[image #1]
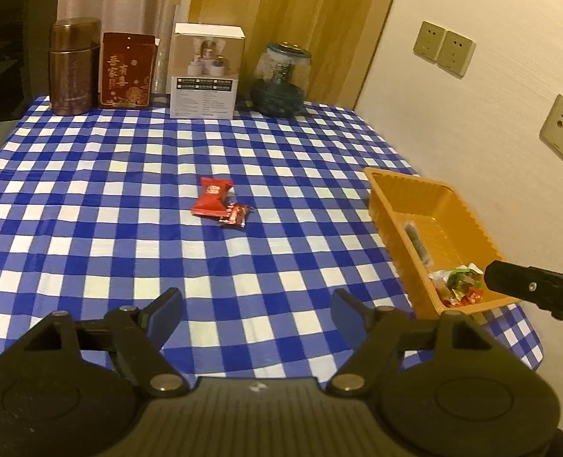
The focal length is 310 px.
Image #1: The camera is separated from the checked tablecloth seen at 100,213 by 35 cm.
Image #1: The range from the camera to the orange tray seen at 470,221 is 47 cm.
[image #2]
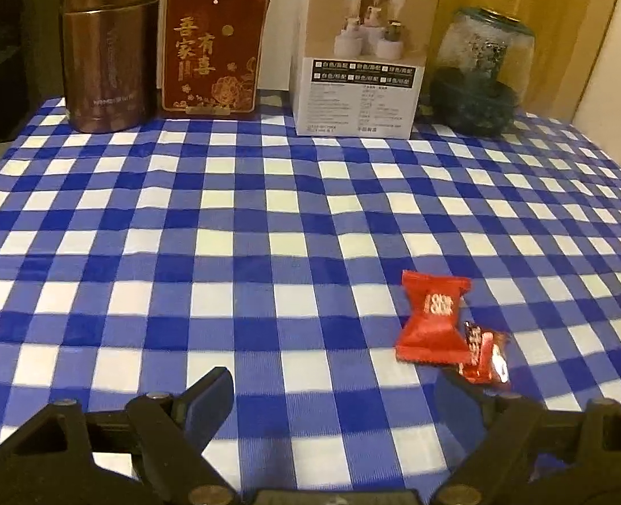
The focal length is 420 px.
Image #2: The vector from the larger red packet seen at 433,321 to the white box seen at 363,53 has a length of 29 cm.
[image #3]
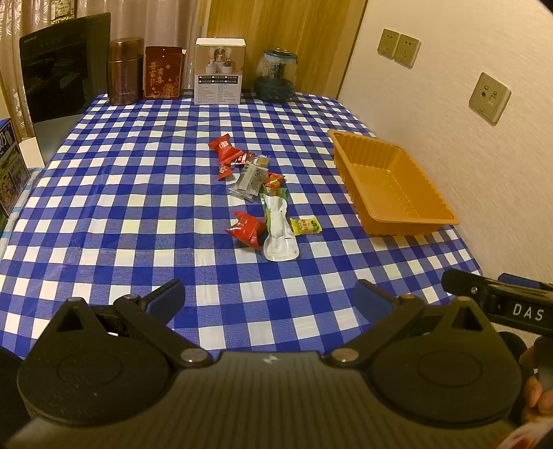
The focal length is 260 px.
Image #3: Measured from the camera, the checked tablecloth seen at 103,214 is 34 cm away.
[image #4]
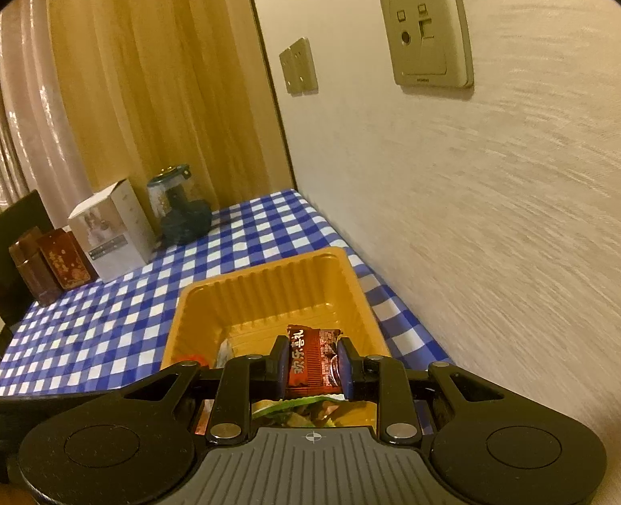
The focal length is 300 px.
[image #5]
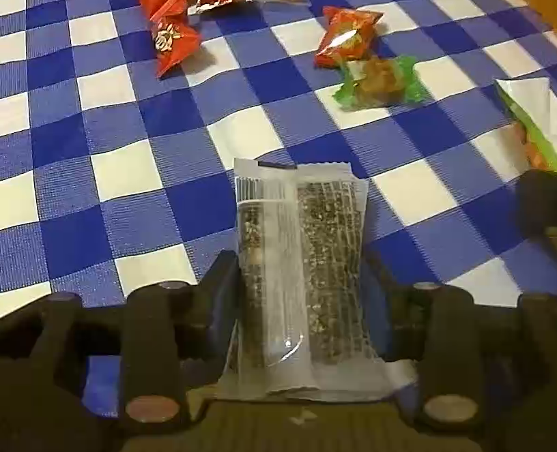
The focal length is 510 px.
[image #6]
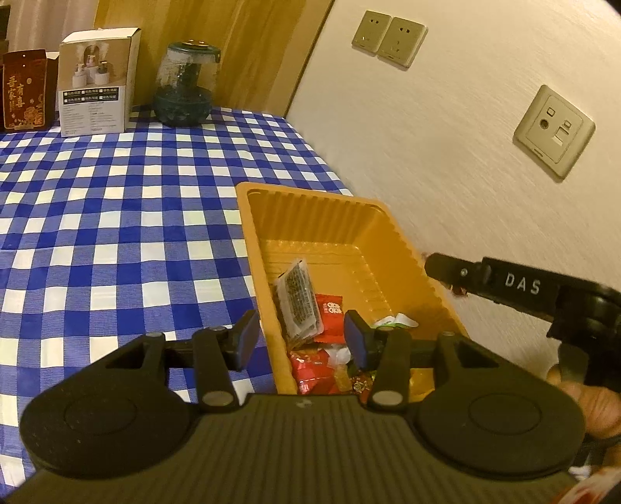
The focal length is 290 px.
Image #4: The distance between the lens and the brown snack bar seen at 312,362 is 13 cm.
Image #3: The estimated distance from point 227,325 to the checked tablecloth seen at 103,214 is 25 cm.
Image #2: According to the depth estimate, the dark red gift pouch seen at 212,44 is 40 cm from the camera.
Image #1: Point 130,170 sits 42 cm from the camera.
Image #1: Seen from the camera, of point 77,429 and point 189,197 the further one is point 189,197.
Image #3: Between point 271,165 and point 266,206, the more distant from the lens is point 271,165.
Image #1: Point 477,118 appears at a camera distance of 50 cm.
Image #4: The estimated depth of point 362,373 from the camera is 9 cm.
